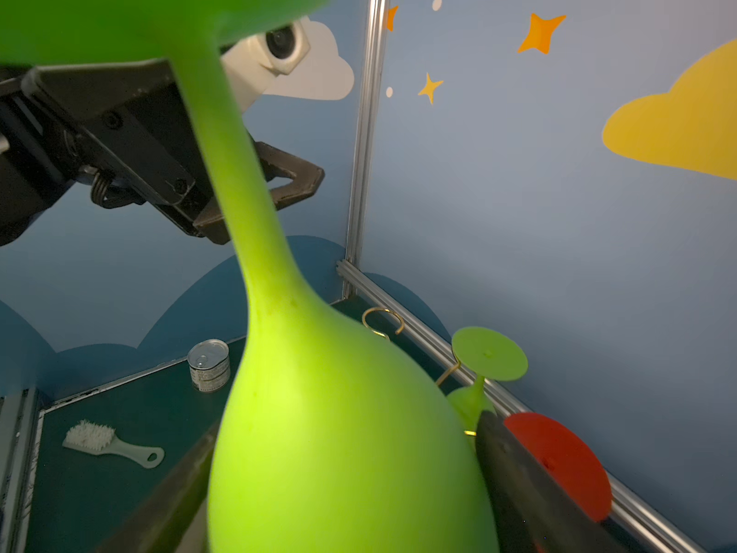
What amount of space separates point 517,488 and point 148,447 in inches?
24.94

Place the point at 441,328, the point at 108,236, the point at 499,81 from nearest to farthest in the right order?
the point at 499,81, the point at 108,236, the point at 441,328

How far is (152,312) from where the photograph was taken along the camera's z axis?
64.6 centimetres

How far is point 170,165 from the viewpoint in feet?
0.491

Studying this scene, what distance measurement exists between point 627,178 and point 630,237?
73mm

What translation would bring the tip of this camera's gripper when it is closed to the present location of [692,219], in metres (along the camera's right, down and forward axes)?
(0.385, -0.107, 0.288)

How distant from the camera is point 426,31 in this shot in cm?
57.9

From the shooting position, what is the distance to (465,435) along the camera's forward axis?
0.081 metres

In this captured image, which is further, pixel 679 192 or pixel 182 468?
pixel 679 192

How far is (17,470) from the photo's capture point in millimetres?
460

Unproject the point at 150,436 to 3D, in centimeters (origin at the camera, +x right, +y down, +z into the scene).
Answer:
(-37.8, 25.7, 53.1)

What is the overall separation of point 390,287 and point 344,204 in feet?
0.809

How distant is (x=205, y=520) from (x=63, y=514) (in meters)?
0.593

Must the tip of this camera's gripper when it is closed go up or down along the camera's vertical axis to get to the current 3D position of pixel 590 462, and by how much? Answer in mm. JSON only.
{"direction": "down", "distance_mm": 88}

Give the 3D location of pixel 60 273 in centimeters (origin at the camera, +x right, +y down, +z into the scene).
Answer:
(-55.2, -0.5, 51.7)

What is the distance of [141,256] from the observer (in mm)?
585

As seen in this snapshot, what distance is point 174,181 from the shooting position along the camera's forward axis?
0.154 meters

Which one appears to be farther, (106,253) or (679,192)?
(106,253)

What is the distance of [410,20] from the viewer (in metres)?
0.599

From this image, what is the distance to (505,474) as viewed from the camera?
0.080m

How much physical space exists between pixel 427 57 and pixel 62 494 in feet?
2.999

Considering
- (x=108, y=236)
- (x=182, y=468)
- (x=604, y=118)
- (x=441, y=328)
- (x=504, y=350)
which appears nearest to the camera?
(x=182, y=468)

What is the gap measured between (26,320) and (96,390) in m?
0.172

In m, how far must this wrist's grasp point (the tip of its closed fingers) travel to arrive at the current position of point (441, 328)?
0.670

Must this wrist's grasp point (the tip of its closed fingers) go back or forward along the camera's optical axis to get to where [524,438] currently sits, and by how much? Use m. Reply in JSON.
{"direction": "forward", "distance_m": 0.171}

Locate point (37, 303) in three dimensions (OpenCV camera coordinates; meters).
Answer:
(-0.593, 0.046, 0.518)
